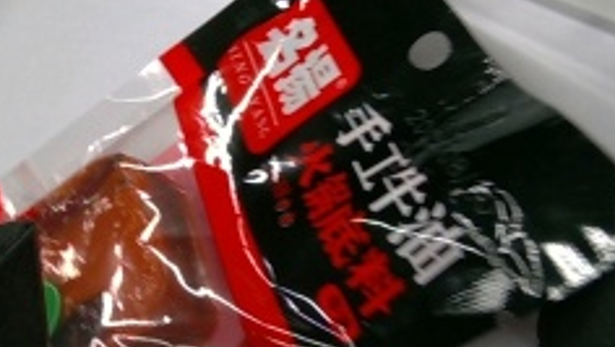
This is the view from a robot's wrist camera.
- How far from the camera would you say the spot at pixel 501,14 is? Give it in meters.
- 0.149 m
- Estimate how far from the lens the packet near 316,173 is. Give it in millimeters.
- 120 mm
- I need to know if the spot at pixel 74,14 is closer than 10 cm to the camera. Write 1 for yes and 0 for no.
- 0
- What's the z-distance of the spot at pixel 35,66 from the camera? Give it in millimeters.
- 238 mm
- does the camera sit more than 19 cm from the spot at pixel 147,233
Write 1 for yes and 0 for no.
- 0
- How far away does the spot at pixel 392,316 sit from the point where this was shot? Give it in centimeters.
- 9.9 cm
